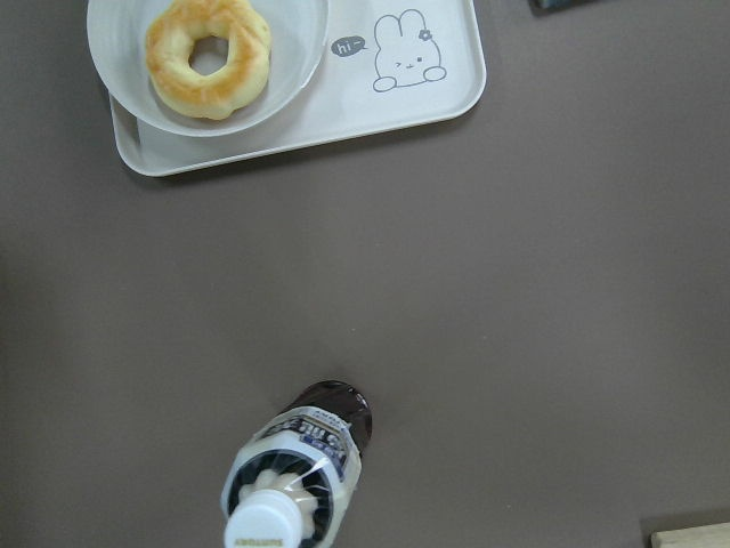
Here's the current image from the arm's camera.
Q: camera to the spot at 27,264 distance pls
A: Approx. 45.1 cm
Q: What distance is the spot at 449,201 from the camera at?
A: Approx. 42.2 cm
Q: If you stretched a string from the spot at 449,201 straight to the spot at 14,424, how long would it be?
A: Approx. 41.0 cm
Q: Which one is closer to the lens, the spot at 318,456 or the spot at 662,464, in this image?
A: The spot at 318,456
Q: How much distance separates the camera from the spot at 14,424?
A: Approx. 44.5 cm
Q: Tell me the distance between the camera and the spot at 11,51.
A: Approx. 46.2 cm
